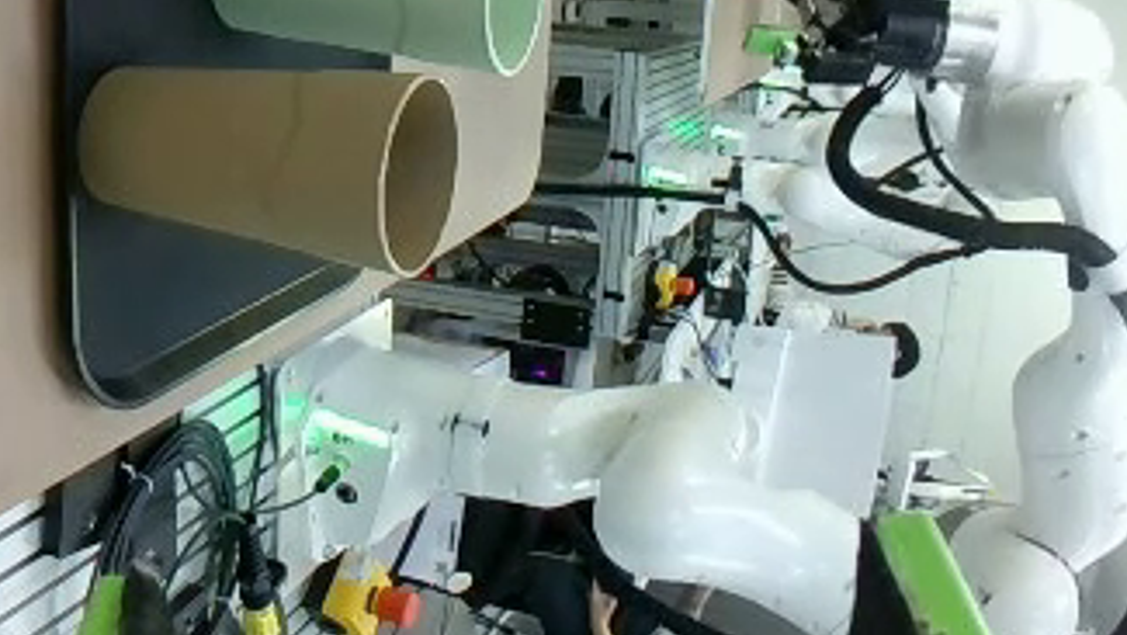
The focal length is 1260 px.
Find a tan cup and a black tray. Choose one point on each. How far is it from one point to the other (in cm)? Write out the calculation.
Tan cup: at (313, 164), depth ~ 50.1 cm
Black tray: at (161, 296), depth ~ 64.0 cm
Gap across the image ~ 11.3 cm
Depth gap = 64.0 - 50.1 = 13.9 cm
Total distance = sqrt(gap across the image**2 + depth gap**2) = sqrt(11.3**2 + 13.9**2) = 17.9 cm
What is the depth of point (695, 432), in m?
1.050
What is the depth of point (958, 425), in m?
4.756
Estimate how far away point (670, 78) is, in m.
2.635
